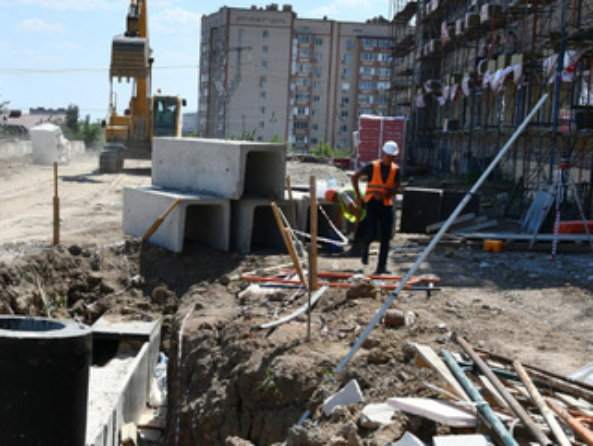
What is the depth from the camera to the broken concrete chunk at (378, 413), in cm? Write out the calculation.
Edge pixels: (360, 413), (396, 413)
Actual size parallel to the image plane ≈ 23.9 cm
Apparent size = 396 - 360 = 36 px
Focal length ≈ 980 px
Depth = focal length × actual size / apparent size = 980 × 23.9 / 36 = 650.6 cm
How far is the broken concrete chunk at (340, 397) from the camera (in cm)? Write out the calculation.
Edge pixels: (320, 409), (361, 389)
Actual size parallel to the image plane ≈ 33.7 cm
Apparent size = √((361 - 320)² + (409 - 389)²) = 46 px
Depth = focal length × actual size / apparent size = 980 × 33.7 / 46 = 718.0 cm
